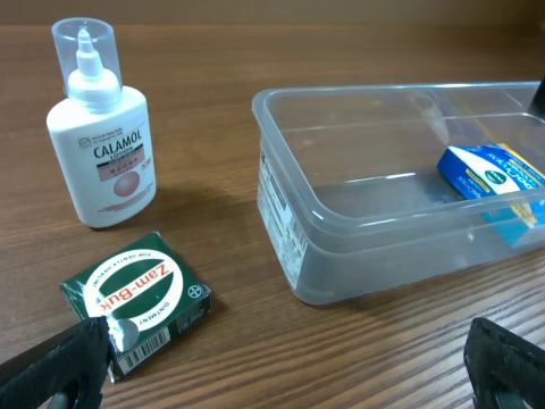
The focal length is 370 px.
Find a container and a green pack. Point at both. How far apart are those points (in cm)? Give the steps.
Container: pixel (374, 226), depth ≈ 18.7 cm
Green pack: pixel (139, 289), depth ≈ 21.5 cm
Difference in the image plane ≈ 13.6 cm
Depth difference = 21.5 - 18.7 = 2.8 cm
Straight-line distance = sqrt(difference in the image plane^2 + depth difference^2) = sqrt(13.6^2 + 2.8^2) = 13.9 cm
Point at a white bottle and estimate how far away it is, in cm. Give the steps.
Pixel: (99, 130)
Edge pixels: (50, 135), (146, 103)
Apparent size = sqrt((146 - 50)^2 + (135 - 103)^2) = 101 px
Actual size ≈ 5.8 cm
Depth = focal length * actual size / apparent size = 370 * 5.8 / 101 = 21.2 cm
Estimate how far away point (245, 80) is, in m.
0.468
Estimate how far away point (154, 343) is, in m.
0.206
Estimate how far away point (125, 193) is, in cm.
26.1
